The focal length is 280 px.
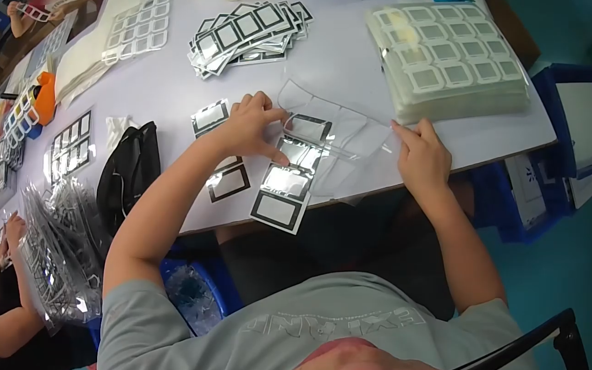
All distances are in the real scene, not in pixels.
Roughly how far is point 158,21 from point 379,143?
738 millimetres

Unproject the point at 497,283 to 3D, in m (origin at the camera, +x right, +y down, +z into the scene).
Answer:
(0.355, 0.164, 0.374)

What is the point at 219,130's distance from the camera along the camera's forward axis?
43.7cm

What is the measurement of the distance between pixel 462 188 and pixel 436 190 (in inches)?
12.21

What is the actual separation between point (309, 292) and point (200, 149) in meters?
0.294

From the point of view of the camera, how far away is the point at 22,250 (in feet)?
1.529

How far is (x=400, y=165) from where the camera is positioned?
1.436 feet

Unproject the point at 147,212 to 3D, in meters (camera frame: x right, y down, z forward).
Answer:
(-0.217, 0.040, 0.373)

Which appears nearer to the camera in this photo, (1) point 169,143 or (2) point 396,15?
(2) point 396,15

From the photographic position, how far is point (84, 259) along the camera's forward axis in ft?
1.477

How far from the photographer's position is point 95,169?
0.580 m

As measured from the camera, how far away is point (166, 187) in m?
0.392

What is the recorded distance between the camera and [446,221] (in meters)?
0.394

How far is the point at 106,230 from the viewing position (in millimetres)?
495

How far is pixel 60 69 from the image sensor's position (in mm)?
732

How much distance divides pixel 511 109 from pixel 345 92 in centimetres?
35.2

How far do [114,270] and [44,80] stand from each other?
926mm

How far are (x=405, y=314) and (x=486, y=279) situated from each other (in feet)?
0.534

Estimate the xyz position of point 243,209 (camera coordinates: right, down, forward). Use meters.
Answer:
(-0.093, 0.045, 0.499)
